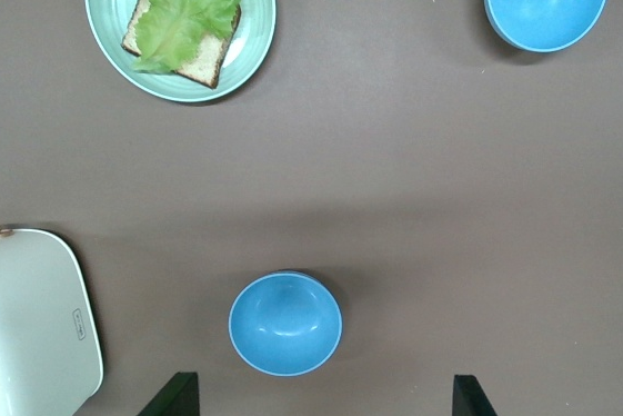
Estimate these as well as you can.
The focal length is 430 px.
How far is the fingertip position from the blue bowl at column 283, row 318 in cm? 41.0 centimetres
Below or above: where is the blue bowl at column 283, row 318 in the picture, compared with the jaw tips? above
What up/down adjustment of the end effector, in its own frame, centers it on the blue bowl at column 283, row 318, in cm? 10.0 centimetres down
